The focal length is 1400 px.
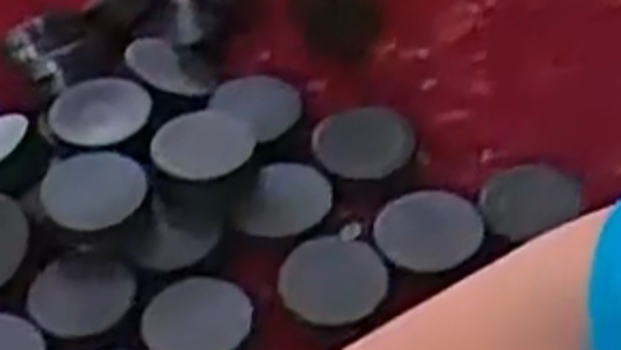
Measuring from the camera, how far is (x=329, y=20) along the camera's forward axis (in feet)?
1.596

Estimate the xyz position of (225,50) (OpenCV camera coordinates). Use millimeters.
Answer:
(-30, -44, 493)

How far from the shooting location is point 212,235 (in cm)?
42.5

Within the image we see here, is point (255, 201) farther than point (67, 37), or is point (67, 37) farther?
point (67, 37)

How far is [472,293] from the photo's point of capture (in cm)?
33.7

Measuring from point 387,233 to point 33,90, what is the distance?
133mm

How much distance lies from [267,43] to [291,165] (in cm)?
6.6

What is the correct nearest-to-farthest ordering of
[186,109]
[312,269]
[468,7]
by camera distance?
[312,269], [186,109], [468,7]

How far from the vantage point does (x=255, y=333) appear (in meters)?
0.400

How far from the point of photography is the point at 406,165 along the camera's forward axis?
0.451 meters

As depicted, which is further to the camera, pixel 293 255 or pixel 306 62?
pixel 306 62

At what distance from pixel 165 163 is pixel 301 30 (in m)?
0.081

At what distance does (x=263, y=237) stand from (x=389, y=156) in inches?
2.11

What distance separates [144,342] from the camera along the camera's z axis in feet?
1.327

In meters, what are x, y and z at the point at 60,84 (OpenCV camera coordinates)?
(-0.084, -0.030, 0.469)

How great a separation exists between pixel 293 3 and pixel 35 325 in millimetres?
147

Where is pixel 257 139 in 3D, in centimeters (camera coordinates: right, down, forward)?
(-1.7, -1.1, 44.3)

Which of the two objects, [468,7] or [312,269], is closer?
[312,269]

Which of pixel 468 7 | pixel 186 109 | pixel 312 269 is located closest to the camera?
pixel 312 269

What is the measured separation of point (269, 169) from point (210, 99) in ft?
0.122

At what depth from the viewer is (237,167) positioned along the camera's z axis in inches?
17.19

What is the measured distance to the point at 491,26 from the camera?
0.508m

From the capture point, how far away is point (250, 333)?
15.79 inches
